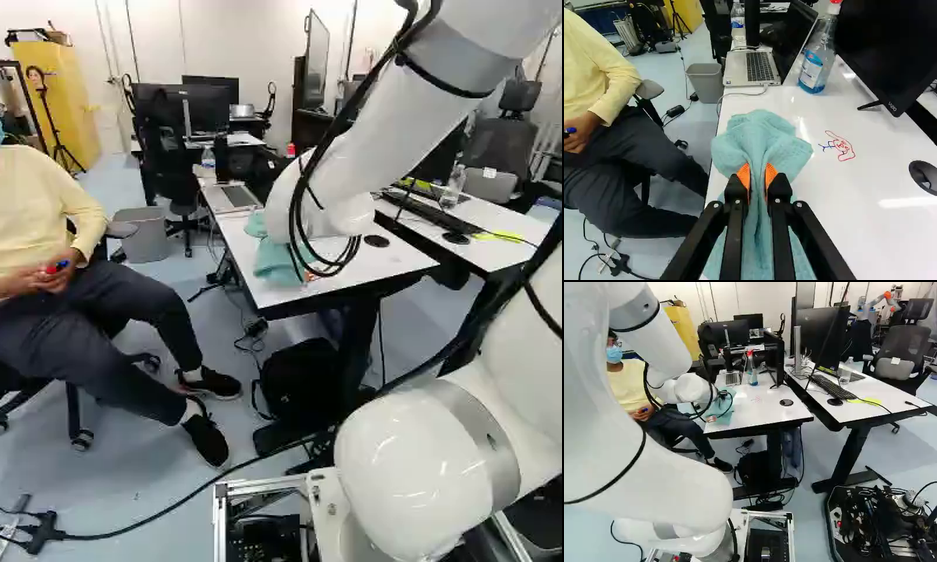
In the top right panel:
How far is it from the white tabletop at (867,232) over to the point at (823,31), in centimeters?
50.2 centimeters
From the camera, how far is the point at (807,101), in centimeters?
47.4 centimeters
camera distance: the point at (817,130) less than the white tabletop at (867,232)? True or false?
false
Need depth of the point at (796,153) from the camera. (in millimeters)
205 millimeters
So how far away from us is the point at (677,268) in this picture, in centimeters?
7.9 centimeters
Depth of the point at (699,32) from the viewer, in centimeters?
349.8 centimeters
